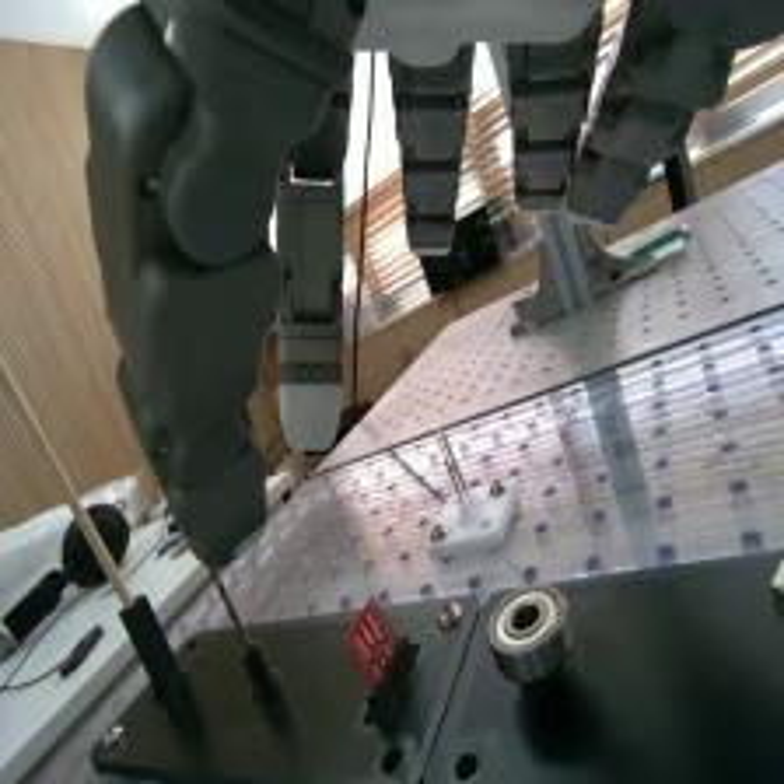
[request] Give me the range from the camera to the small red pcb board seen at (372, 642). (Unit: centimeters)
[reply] 17.2 cm
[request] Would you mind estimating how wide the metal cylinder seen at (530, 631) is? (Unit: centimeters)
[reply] 2.2 cm
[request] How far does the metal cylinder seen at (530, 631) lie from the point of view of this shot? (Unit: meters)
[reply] 0.136 m
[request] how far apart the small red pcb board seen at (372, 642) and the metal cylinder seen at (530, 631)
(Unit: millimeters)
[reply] 62 mm
